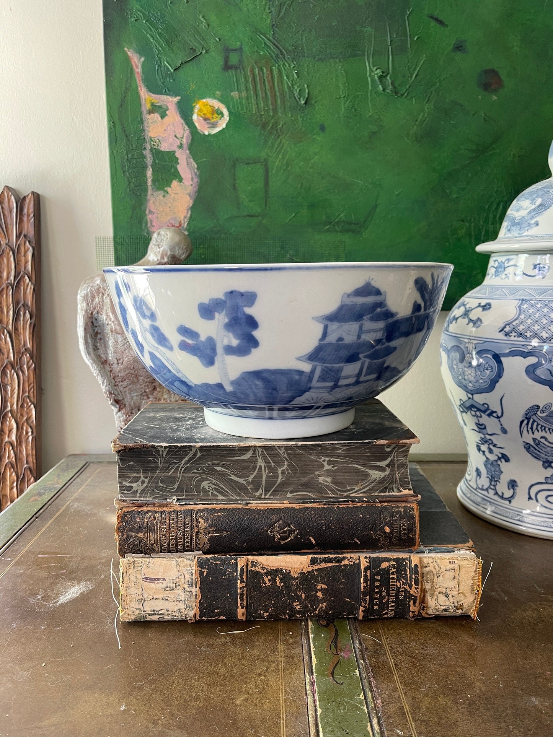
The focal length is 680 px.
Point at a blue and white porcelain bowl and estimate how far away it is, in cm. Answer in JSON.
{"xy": [278, 336], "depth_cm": 51.7}
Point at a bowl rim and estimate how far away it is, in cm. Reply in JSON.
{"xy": [279, 267], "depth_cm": 49.7}
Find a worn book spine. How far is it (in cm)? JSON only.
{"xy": [299, 585], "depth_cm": 56.5}
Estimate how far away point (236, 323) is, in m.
0.52
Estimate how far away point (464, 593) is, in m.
0.57
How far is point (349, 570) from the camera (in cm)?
56.6
